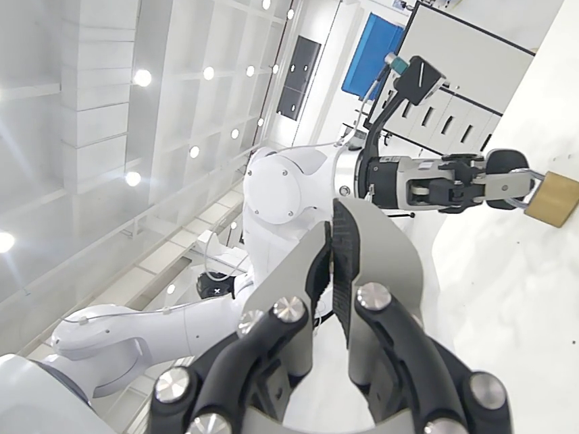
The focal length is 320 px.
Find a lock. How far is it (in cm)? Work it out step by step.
Position in the image: (555, 198)
Edges: (535, 219), (553, 172)
Size in the image = √((553 − 535)² + (219 − 172)²) = 50 px
Actual size ≈ 4.4 cm
Distance = focal length × actual size ÷ size in the image = 320 × 4.4 ÷ 50 = 28.2 cm
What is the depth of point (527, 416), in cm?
23.3
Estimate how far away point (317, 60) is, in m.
6.069
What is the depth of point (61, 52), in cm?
297.7
